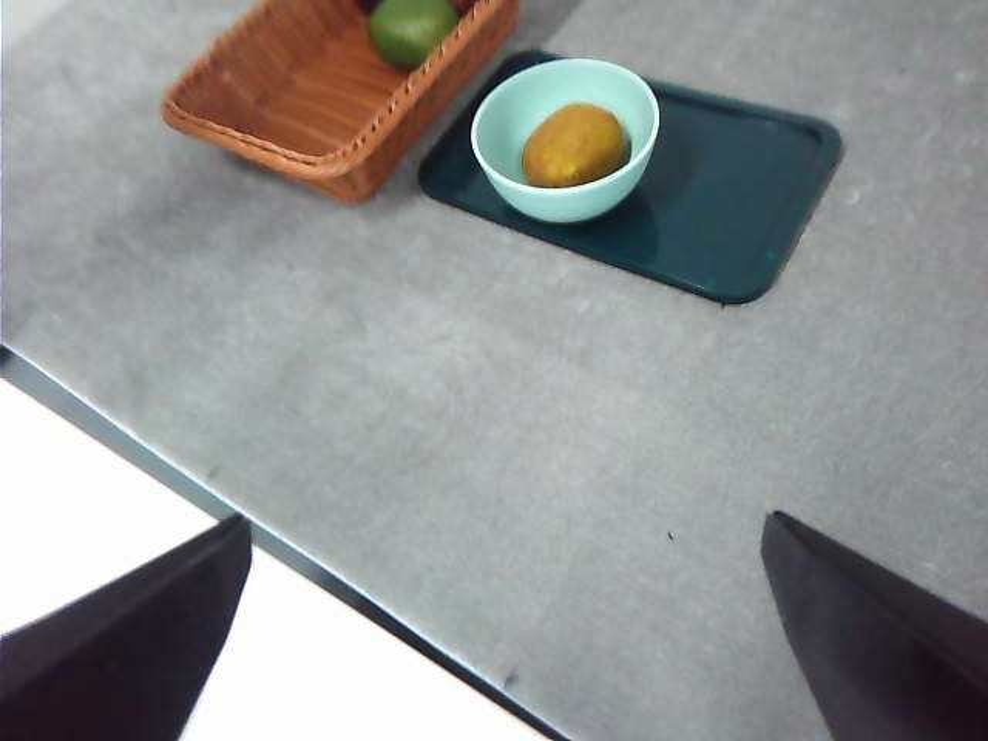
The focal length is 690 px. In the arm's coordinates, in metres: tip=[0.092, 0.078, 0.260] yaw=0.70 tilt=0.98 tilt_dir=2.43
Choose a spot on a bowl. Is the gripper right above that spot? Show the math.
Bowl: pixel (533, 93)
Spot straight below the gripper: (622, 723)
Gap right in the picture ≈ -0.024 m
Gap up in the picture ≈ 0.383 m
Picture right, in the arm's axes = (cos(yaw), sin(yaw)) = (cos(0.70), sin(0.70)) = (0.765, 0.644)
Picture up, in the arm's axes = (-sin(yaw), cos(yaw)) = (-0.644, 0.765)
Move = gap right × picture right + gap up × picture up = -0.024 × (0.765, 0.644) + 0.383 × (-0.644, 0.765) = (-0.265, 0.278) m
New position = tip + move = (0.092, 0.078) + (-0.265, 0.278) = (-0.173, 0.356) m
Length of the move = √((-0.265)² + 0.278²) = 0.384 m
Lined up (within 0.02 m)? 0.384 ≥ 0.02, so no
